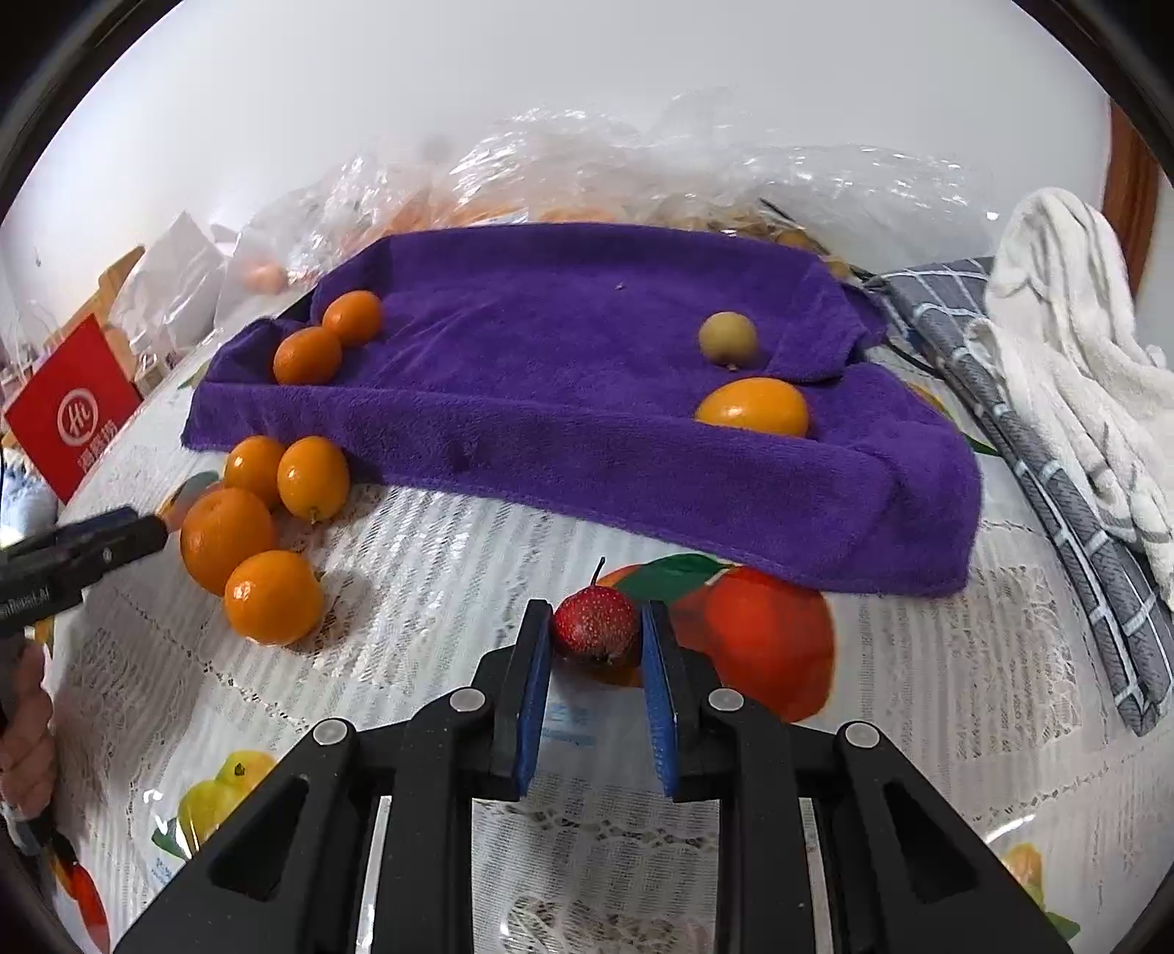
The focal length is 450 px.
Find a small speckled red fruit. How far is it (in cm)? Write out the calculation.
Position in the image: (596, 621)
Edge pixels: (555, 612), (637, 612)
Apparent span = 637 - 555 = 82 px
Physical span ≈ 2.1 cm
Distance = focal length · physical span / apparent span = 450 · 2.1 / 82 = 11.5 cm
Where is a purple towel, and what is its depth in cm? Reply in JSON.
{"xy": [536, 365], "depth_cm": 20.8}
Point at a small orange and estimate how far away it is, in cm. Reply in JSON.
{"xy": [275, 601], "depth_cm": 11.0}
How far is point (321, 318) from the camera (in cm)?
23.6
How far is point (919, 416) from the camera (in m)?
0.13
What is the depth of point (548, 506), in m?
0.15
